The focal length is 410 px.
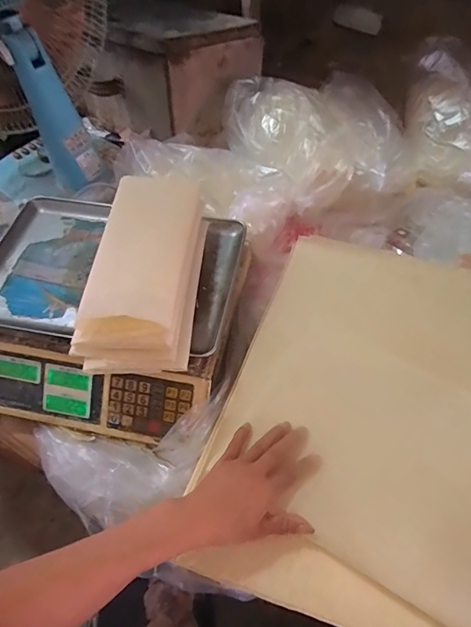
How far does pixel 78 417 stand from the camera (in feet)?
1.698

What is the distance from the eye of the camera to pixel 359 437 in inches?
18.90

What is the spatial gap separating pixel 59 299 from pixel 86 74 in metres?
0.484

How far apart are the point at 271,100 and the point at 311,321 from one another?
1.407 feet

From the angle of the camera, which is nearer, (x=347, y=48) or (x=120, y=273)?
(x=120, y=273)

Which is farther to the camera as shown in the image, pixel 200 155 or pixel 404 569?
pixel 200 155

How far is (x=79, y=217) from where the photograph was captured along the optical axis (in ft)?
2.106

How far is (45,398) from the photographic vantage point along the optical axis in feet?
1.717

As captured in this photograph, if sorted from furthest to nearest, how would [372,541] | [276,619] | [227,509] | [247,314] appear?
[276,619]
[247,314]
[372,541]
[227,509]

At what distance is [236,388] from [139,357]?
0.409 ft

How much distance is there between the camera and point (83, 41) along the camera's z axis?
765mm

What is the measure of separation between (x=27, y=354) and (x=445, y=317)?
0.549 m

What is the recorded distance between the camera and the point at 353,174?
692mm

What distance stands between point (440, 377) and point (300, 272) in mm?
236

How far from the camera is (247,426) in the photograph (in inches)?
18.54

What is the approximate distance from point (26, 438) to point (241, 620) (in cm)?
60.9

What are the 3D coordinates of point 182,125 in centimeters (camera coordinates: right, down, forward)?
(-9.8, -35.2, 82.8)

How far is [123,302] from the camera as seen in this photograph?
44.7cm

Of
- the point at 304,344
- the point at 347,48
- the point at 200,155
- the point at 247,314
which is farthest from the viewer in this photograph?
the point at 347,48

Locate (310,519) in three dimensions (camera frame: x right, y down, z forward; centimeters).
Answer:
(8.6, 23.8, 44.0)

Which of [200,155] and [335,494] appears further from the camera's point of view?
[200,155]

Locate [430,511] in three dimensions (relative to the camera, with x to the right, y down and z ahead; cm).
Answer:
(22.0, 22.4, 42.7)

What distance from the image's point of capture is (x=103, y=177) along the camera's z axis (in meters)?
0.765
